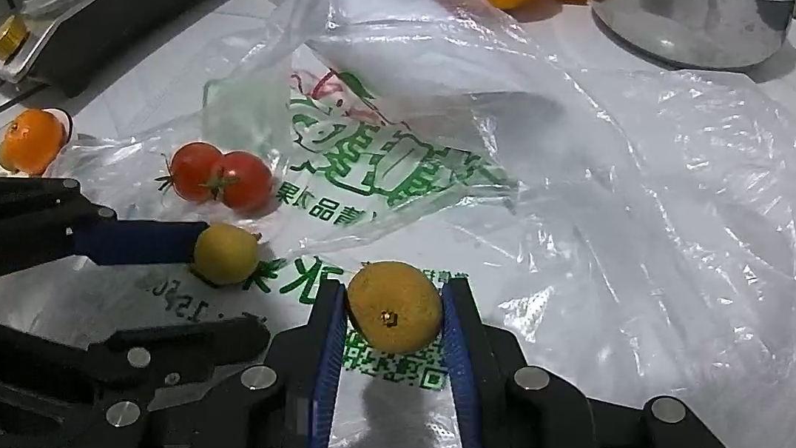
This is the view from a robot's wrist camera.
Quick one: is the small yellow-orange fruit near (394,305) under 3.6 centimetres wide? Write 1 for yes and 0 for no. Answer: 1
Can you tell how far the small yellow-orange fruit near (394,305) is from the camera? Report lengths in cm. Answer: Somewhere near 10.9 centimetres.
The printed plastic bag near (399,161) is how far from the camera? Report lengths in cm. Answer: The camera is 20.6 centimetres from the printed plastic bag near (399,161).
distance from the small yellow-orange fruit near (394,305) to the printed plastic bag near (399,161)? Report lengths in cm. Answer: They're about 10.4 centimetres apart.
